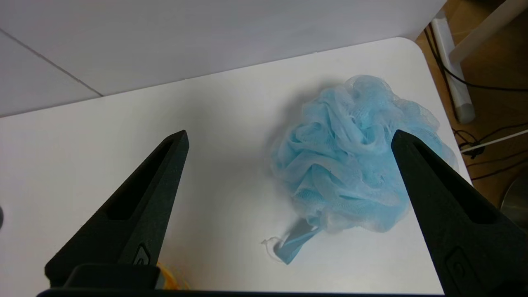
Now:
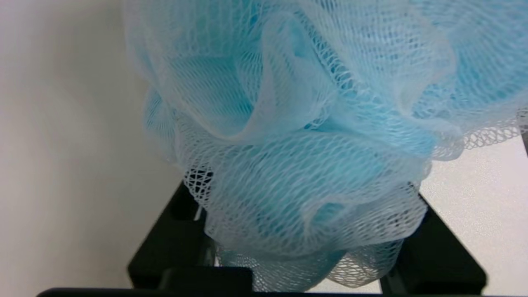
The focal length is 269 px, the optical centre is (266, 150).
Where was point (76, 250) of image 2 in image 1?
[220, 213]
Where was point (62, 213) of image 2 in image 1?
[220, 192]
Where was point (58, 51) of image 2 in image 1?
[242, 117]
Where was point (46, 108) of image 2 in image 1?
[229, 140]
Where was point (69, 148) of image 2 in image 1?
[233, 160]
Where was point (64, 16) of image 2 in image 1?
[249, 103]
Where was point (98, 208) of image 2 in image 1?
[238, 193]
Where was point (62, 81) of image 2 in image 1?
[240, 129]
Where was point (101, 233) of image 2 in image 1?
[235, 207]
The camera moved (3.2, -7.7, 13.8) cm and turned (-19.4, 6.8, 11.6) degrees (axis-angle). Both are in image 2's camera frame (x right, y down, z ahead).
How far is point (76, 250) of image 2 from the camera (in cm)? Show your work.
Match in image 1: (220, 213)
Lens distortion: small
Corrected for the turn = (220, 213) rotated by (19.4, -6.8, -11.6) degrees = (192, 133)
Parallax in y = 133 − 250 = -117 px
Pixels from centre = 133 − 150 = -17 px
Depth = (focal length × move down − pixels from centre × move ahead) ÷ parallax = (269 × (-7.7) − (-17) × 13.8) ÷ (-117) = (-2071.3 − (-234.6)) ÷ (-117) = -1836.7 ÷ (-117) = 15.7 cm
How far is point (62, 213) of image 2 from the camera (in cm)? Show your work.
Match in image 1: (220, 192)
Lens distortion: small
Corrected for the turn = (220, 192) rotated by (19.4, -6.8, -11.6) degrees = (187, 112)
Parallax in x = 187 − 62 = 125 px
Pixels from centre = 187 − 266 = -79 px
Depth = (focal length × move right − pixels from centre × move ahead) ÷ parallax = (269 × 3.2 − (-79) × 13.8) ÷ 125 = (860.8 − (-1090.2)) ÷ 125 = 1951 ÷ 125 = 15.6 cm
